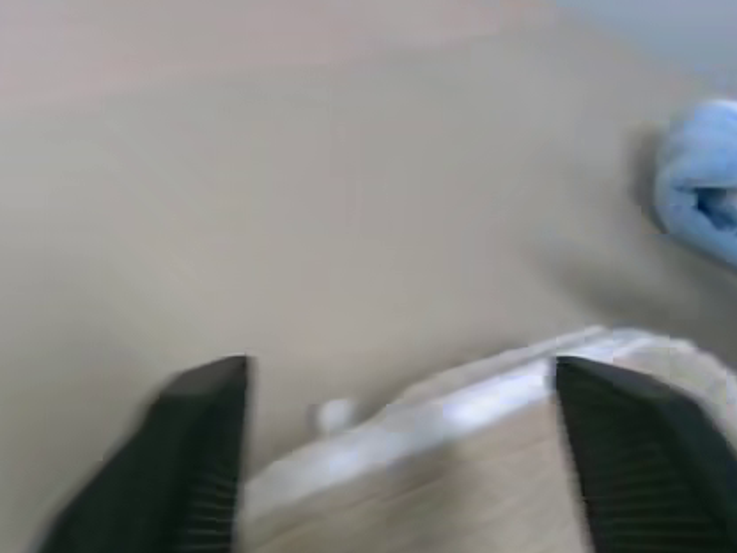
* **depth margin the spot at (477,497) over the spot at (677,426):** 5.6 centimetres.
* **the spot at (635,236) distance to camera:** 35.0 centimetres.
* **measured depth of the spot at (707,238):** 33.9 centimetres.
* **depth of the spot at (599,371):** 9.5 centimetres.
* **which nearer the spot at (645,463) or the spot at (620,220):** The spot at (645,463).
